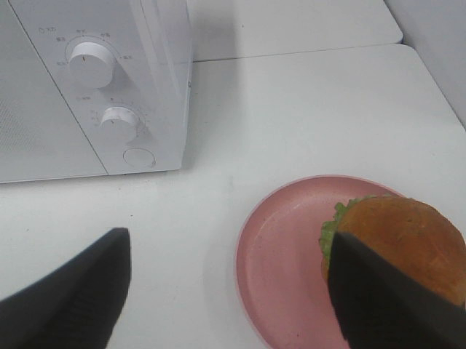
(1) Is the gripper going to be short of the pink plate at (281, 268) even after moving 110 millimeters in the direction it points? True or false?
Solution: True
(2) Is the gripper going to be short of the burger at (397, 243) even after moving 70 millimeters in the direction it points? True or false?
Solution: True
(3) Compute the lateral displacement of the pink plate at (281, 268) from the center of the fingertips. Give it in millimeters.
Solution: Right 52 millimeters
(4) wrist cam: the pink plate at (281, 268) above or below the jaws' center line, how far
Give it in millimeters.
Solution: Down 157 millimeters
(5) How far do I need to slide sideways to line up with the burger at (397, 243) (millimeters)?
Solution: Right 121 millimeters
